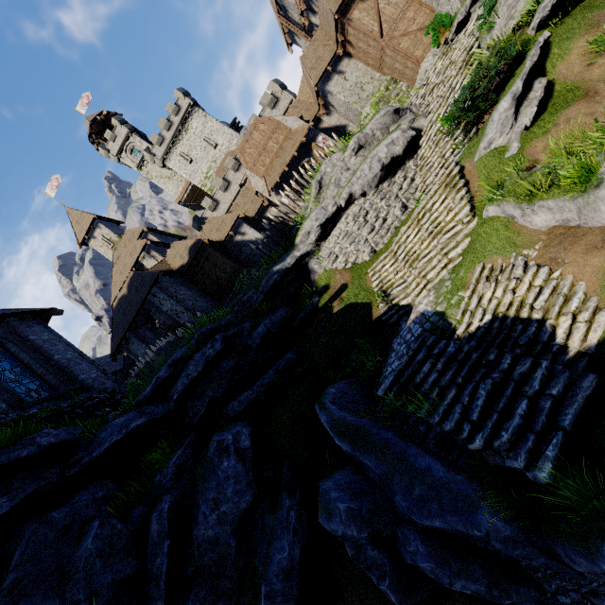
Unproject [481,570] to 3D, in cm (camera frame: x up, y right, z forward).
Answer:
(-486, 325, 549)

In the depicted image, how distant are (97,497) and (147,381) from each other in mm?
4013

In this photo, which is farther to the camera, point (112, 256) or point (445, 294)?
point (112, 256)

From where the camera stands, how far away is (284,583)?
748cm

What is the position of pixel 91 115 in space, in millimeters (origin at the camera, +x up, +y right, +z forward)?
(32479, -36755, 52625)

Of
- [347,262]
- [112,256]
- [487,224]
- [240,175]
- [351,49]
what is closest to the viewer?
[487,224]

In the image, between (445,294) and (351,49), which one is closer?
(445,294)

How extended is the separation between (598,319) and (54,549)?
43.2ft

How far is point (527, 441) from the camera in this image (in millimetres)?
5398

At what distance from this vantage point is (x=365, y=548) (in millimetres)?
6035

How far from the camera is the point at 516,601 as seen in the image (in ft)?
17.4

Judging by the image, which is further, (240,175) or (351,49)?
(240,175)

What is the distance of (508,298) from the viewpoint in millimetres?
7316

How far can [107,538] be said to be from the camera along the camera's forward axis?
778cm

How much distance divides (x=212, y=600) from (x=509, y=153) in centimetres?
1467

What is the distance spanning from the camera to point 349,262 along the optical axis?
50.9 ft

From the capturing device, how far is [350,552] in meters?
6.16

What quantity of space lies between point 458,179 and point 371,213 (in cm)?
571

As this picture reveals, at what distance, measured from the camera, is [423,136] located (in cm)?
1520

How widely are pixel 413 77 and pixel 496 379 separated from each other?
2276 cm

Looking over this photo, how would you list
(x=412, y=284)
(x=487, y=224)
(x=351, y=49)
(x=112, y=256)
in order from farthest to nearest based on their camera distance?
(x=112, y=256)
(x=351, y=49)
(x=412, y=284)
(x=487, y=224)

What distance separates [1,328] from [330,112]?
87.9 feet

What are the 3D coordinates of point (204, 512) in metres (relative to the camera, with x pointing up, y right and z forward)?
(-5.88, -2.74, 8.46)
